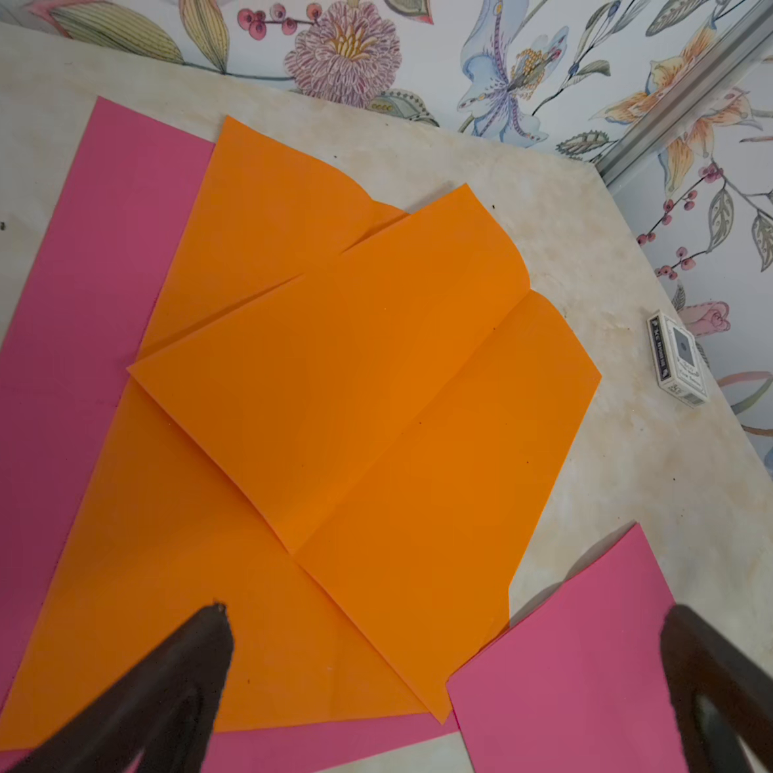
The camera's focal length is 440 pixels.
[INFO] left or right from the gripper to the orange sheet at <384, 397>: Left
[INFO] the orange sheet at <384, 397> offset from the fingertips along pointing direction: 17 centimetres
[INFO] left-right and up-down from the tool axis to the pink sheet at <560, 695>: Right: 6 centimetres and down: 17 centimetres
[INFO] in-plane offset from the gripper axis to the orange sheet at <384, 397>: Left: 4 centimetres and down: 4 centimetres
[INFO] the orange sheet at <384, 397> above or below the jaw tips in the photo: Above
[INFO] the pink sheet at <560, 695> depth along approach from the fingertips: 9 centimetres
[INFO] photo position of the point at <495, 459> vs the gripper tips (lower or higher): Higher
